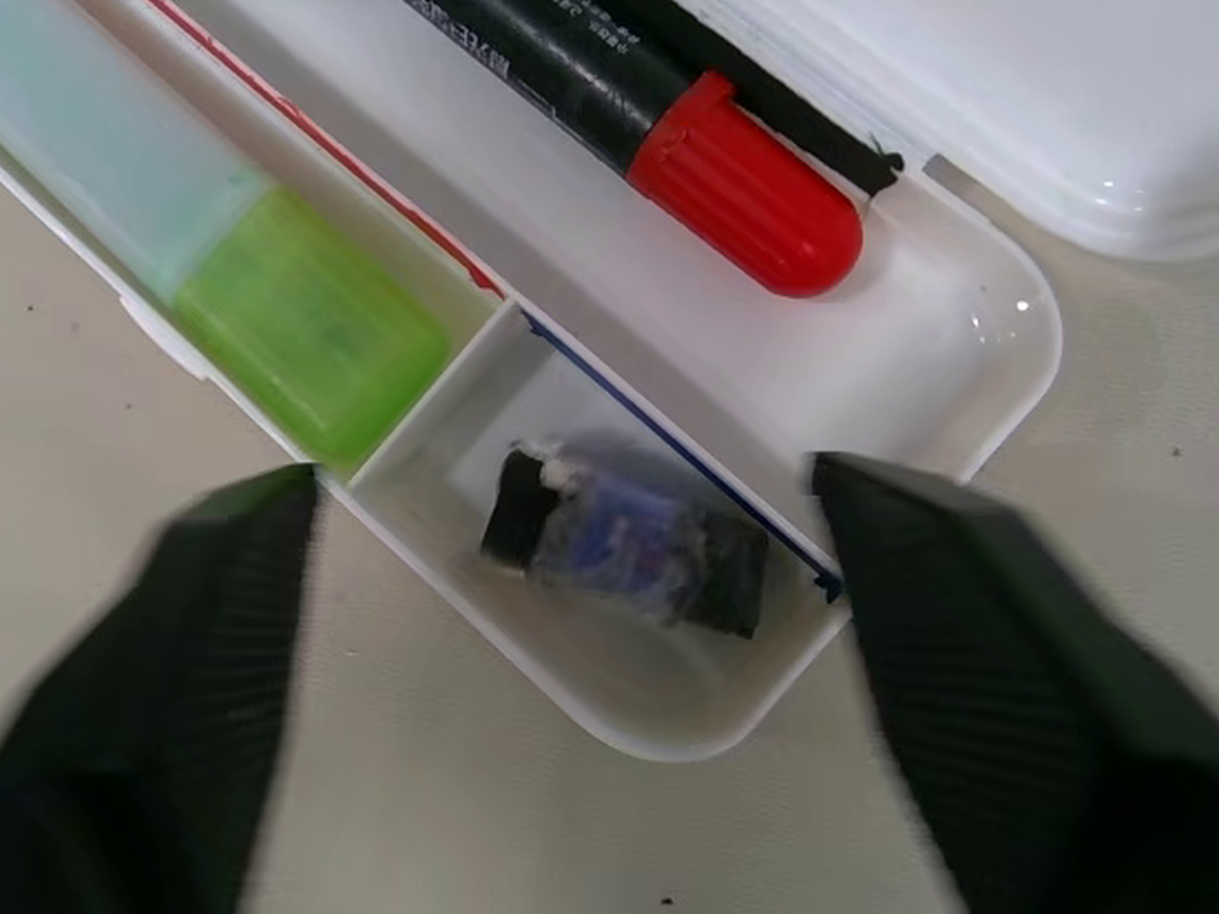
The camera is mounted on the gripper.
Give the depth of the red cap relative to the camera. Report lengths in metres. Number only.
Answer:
0.125
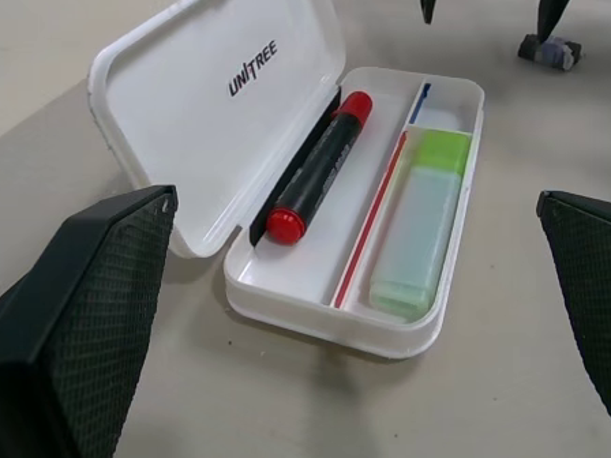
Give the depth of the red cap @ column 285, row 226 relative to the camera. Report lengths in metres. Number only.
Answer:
0.223
